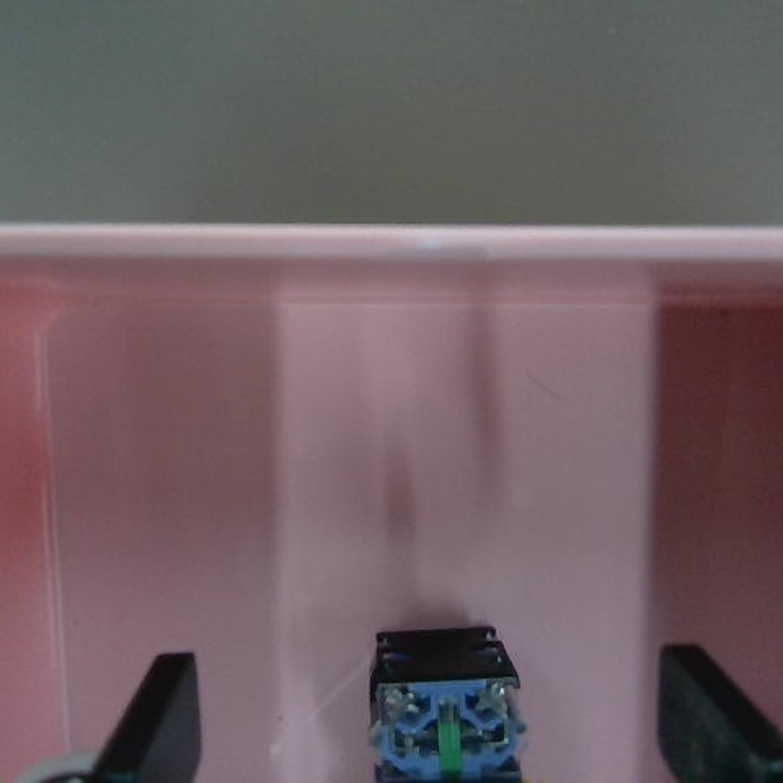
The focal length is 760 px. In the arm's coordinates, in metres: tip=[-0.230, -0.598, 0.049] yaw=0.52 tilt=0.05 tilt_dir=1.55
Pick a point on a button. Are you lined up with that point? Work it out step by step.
Button: pixel (444, 718)
Spot straight below the gripper: (409, 603)
Offset right in the picture ≈ 0.006 m
Offset up in the picture ≈ -0.018 m
Picture right, in the arm's axes = (cos(yaw), sin(yaw)) = (cos(0.52), sin(0.52)) = (0.868, 0.497)
Picture up, in the arm's axes = (-sin(yaw), cos(yaw)) = (-0.497, 0.868)
Move = offset right * picture right + offset up * picture up = 0.006 * (0.868, 0.497) + (-0.018) * (-0.497, 0.868) = (0.014, -0.013) m
Goal = tip + move = (-0.230, -0.598) + (0.014, -0.013) = (-0.216, -0.611) m
Distance to move = sqrt(0.014^2 + (-0.013)^2) = 0.019 m
Lined up (within 0.02 m)? 0.019 < 0.02, so yes
